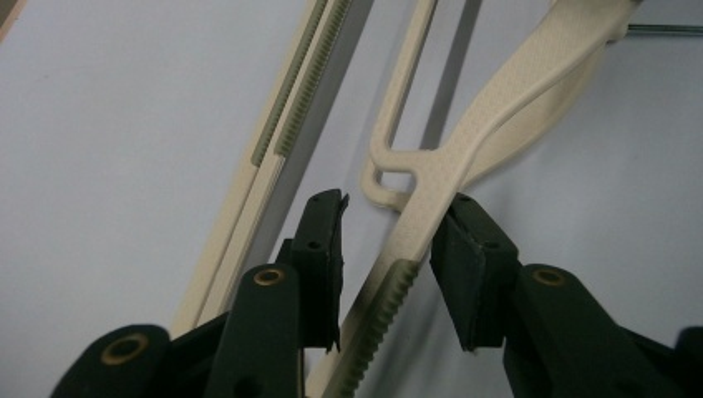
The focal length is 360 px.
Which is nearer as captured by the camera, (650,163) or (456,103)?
(650,163)

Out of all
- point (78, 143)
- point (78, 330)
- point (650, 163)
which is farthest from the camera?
point (78, 143)

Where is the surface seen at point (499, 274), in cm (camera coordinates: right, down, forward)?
(2.9, 1.5, 7.0)

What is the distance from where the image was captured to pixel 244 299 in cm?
6.3

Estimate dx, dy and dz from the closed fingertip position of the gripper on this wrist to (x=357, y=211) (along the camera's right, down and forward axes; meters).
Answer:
(-0.008, -0.003, 0.023)

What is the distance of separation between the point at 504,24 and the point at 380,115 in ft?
0.19

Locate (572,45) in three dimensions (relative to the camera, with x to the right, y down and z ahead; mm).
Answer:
(48, -33, 77)

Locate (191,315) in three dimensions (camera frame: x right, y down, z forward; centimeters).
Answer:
(-6.6, 4.8, 14.7)

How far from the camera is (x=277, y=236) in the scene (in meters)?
0.15

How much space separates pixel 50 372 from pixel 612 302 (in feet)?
0.78

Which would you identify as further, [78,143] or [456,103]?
[78,143]

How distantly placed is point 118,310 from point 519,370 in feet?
0.57

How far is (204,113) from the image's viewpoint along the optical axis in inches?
7.29

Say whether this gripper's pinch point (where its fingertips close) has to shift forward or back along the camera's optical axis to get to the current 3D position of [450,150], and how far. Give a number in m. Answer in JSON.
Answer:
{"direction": "back", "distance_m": 0.035}

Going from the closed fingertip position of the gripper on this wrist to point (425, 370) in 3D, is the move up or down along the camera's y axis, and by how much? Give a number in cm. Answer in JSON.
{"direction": "down", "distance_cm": 4.6}

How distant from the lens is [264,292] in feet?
0.21

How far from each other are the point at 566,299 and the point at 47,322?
0.23 m

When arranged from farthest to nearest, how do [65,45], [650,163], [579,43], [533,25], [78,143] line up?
[65,45], [78,143], [533,25], [650,163], [579,43]

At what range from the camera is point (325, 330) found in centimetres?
7.7

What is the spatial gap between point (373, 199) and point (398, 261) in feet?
0.17

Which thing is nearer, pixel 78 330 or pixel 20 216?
pixel 78 330

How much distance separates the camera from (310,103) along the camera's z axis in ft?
0.53

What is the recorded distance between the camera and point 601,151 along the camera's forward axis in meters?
0.11

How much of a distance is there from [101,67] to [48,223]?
0.11 meters

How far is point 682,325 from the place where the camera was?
93 mm

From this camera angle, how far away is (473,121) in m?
0.09

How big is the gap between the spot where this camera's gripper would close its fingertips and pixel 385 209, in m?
0.02
